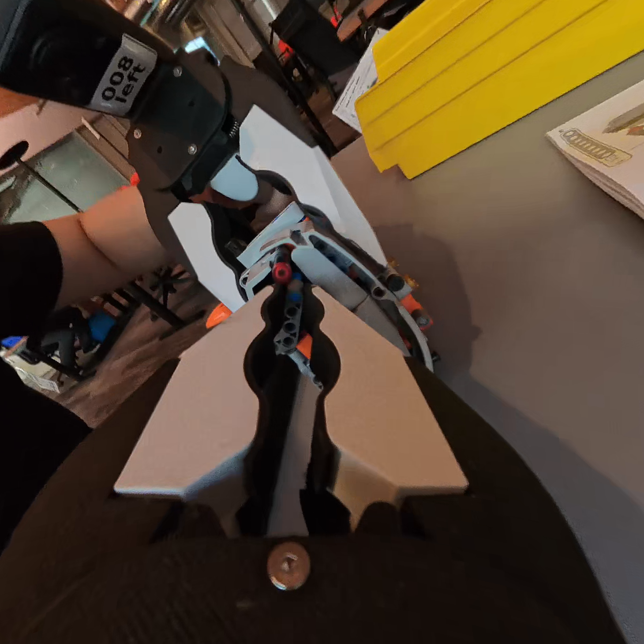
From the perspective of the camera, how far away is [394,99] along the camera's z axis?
1.069ft

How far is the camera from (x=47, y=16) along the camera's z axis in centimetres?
11.9

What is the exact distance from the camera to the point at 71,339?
342.9 centimetres

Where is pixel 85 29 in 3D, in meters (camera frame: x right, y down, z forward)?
(-0.096, -0.117, 0.134)

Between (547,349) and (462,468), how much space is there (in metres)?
0.143

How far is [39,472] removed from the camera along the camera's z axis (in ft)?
0.944

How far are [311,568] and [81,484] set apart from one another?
44 millimetres

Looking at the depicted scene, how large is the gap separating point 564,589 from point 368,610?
0.030 m

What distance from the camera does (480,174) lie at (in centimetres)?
31.8

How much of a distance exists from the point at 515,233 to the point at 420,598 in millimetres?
250

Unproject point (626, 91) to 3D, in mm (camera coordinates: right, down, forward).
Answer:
(215, -164, 270)

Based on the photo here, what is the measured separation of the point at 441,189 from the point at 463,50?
4.17 inches

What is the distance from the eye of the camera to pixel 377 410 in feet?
0.266

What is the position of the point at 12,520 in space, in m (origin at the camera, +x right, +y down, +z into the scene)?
(-0.237, 0.151, 0.254)

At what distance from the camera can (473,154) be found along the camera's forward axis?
347mm

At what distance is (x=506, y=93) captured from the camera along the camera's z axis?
1.044 feet

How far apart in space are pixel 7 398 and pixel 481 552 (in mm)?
400

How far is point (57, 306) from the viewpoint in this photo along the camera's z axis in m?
0.392
